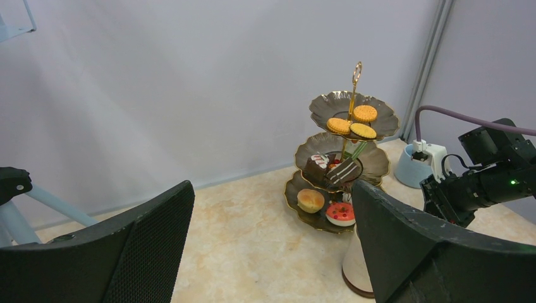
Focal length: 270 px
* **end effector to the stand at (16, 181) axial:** 3.4 in
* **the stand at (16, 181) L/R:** left
